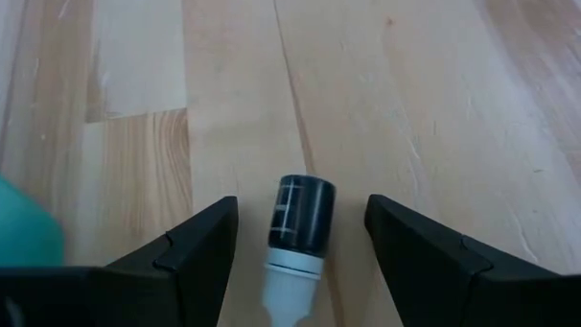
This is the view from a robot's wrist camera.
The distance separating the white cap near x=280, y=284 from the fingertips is 2.9 centimeters.
